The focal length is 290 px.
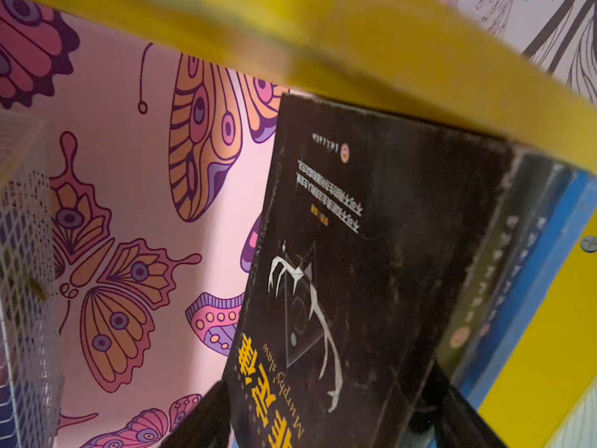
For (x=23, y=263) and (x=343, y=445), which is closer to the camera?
(x=343, y=445)

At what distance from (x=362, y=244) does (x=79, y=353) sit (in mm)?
425

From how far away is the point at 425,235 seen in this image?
8.2 centimetres

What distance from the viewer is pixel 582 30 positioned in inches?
7.21

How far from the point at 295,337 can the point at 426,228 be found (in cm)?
8.9

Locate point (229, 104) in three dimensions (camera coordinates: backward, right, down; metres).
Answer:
(-0.310, -0.068, -0.113)

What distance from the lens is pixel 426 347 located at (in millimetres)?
80

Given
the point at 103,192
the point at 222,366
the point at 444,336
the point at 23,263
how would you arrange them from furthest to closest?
the point at 222,366, the point at 103,192, the point at 23,263, the point at 444,336

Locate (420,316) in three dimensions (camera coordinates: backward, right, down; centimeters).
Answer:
(-8.3, 3.6, 2.6)

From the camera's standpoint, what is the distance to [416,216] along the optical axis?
85 millimetres

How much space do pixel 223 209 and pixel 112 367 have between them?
0.822 feet

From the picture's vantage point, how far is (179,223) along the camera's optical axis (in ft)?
1.144

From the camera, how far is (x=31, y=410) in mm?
217

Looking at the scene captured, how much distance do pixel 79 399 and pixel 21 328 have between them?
0.992 feet

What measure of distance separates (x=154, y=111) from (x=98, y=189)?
91mm

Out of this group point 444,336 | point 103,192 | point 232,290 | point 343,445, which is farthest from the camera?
point 232,290

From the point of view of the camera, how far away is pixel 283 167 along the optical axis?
0.161m

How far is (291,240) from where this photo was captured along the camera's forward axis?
153 mm

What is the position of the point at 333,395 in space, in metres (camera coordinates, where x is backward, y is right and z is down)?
(-0.117, 0.015, 0.065)

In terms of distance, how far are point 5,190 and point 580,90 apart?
0.343m

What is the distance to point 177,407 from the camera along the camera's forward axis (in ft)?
1.565

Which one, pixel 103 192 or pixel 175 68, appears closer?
pixel 175 68

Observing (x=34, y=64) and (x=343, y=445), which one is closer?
(x=343, y=445)
